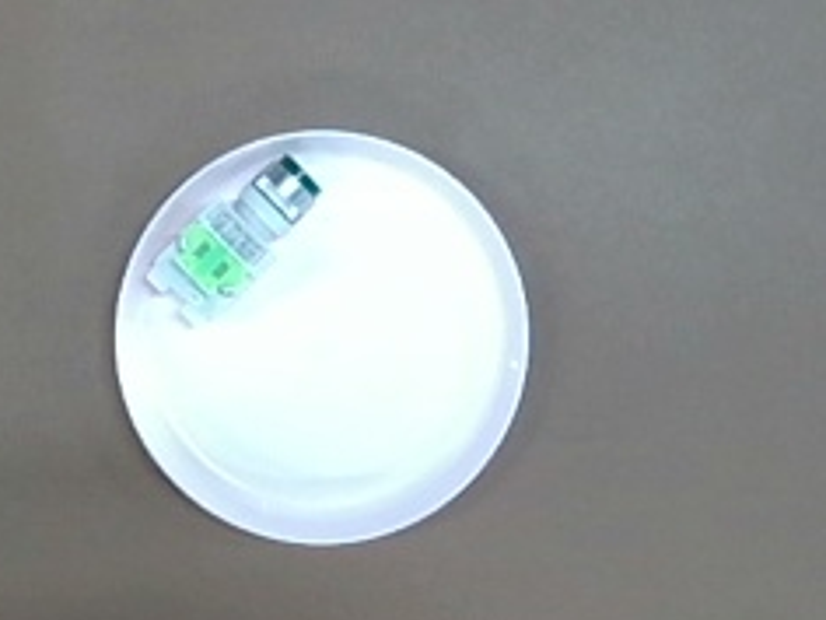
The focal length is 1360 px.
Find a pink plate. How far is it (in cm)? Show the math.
Location: (372, 408)
Opposite edges: (113, 338), (530, 338)
Size in pixels = 530 - 113 = 417 px
Physical size: about 18.7 cm
Depth = focal length * physical size / size in pixels = 1360 * 18.7 / 417 = 61.0 cm
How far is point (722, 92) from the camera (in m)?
0.607
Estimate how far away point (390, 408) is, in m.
0.620
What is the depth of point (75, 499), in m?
0.628
